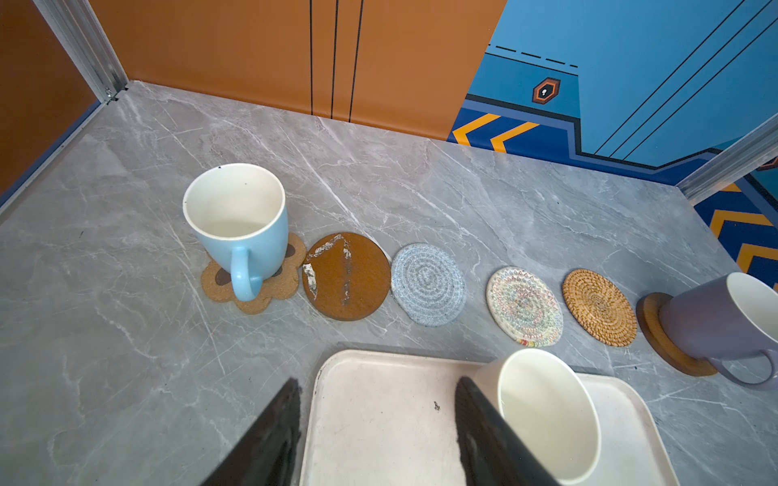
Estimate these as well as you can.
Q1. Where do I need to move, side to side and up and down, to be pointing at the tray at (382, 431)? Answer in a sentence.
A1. The lateral and vertical move bringing the gripper in line with the tray is 0.005 m right and 0.187 m down.

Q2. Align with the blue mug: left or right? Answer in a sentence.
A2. To grasp the blue mug, the jaws have to slide left.

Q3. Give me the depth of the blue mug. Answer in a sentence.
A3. Measured from the camera, the blue mug is 0.282 m away.

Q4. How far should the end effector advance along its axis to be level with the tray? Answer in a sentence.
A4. Depth-wise, along the approach, the tray lies in front of the fingers by 0.097 m.

